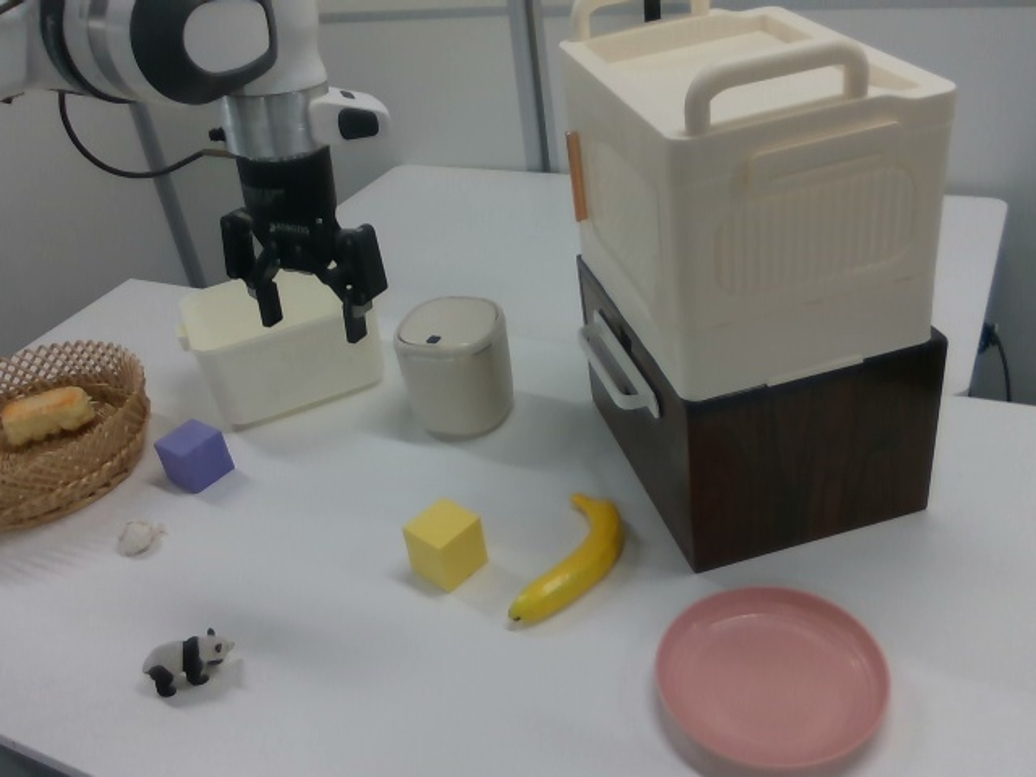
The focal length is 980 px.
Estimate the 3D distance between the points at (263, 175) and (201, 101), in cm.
9.7
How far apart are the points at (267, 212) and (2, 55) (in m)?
0.210
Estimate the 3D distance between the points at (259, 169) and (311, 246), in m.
0.077
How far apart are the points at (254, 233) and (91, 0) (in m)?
0.234
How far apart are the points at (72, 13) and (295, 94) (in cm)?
15.8
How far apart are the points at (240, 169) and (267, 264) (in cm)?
9.0
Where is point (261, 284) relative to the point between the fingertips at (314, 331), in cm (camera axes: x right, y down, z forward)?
-4.5, -4.1, -1.2
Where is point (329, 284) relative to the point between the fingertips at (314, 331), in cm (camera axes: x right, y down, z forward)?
2.4, -3.6, -5.5
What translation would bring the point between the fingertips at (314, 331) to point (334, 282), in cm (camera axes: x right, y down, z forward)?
2.8, -3.7, -5.5
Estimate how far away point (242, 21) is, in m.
0.669
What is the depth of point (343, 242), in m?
0.799
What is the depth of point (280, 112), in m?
0.742
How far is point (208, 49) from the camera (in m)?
0.655
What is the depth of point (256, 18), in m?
0.680
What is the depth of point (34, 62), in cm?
68.9
